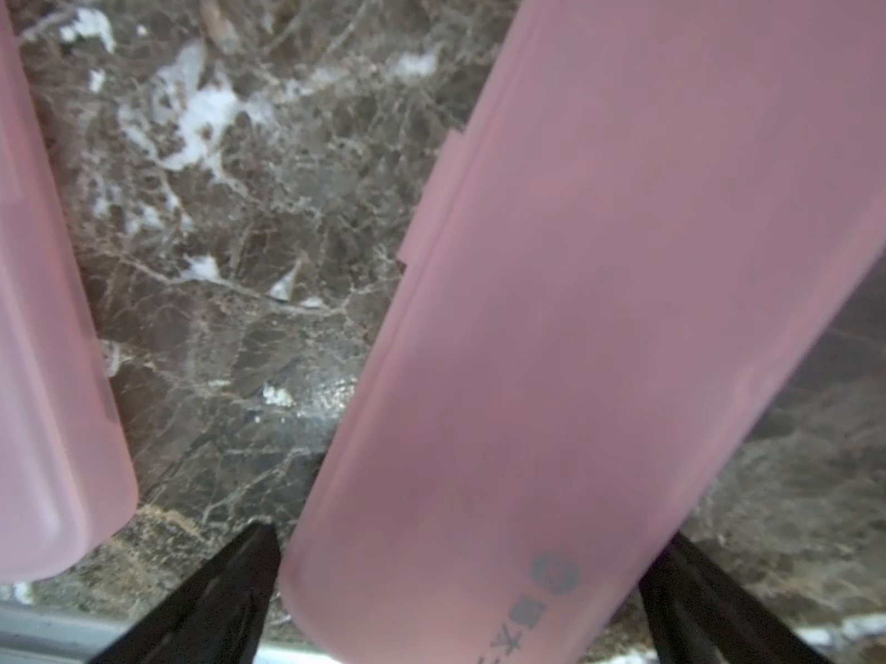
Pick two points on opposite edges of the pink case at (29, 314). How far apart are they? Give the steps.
True size ~ 12.4 cm
Opposite edges: (29, 99), (29, 579)
Size in pixels = 579 - 99 = 480 px
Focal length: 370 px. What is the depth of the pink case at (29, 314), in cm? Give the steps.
Distance from the camera = focal length * true size / size in pixels = 370 * 12.4 / 480 = 9.6 cm
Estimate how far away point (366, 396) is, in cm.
9.9
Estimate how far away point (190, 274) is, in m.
0.102
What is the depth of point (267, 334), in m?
0.102
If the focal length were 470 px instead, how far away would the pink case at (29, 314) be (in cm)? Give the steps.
Distance from the camera = focal length * true size / size in pixels = 470 * 12.4 / 480 = 12.1 cm
